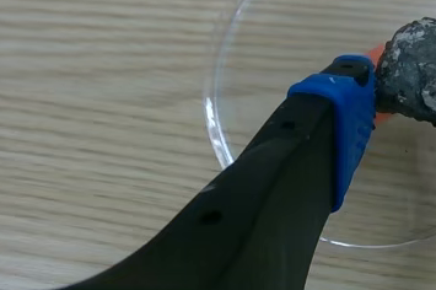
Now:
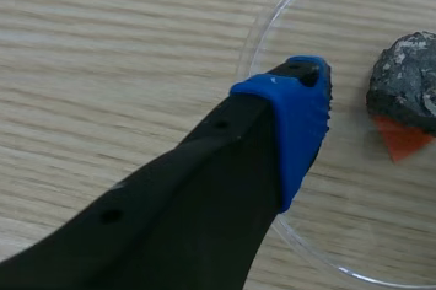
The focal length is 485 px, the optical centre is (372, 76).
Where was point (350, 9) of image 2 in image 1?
out of view
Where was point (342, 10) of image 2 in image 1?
[297, 1]
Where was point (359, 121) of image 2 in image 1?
hidden
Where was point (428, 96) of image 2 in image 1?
moved
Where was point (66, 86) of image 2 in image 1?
[44, 88]
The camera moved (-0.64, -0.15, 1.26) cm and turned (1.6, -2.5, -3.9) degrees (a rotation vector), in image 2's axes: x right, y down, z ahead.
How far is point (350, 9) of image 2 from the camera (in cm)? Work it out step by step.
Match in image 1: out of view, so can't triangulate
Estimated depth ≈ 13.6 cm
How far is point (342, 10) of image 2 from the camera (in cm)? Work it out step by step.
Match in image 1: (297, 1)
Lens distortion: small
Corrected for the turn = (297, 1) rotated by (-1.6, 2.5, 3.9) degrees = (324, 11)
Parallax in x = 324 − 342 = -18 px
Pixels from centre = 324 − 372 = -48 px
Depth = (focal length × move right − pixels from centre × move ahead) / parallax = (485 × (-0.64) − (-48) × 1.26) / (-18) = (-310.4 − (-60.48)) / (-18) = -249.92 / (-18) = 13.9 cm
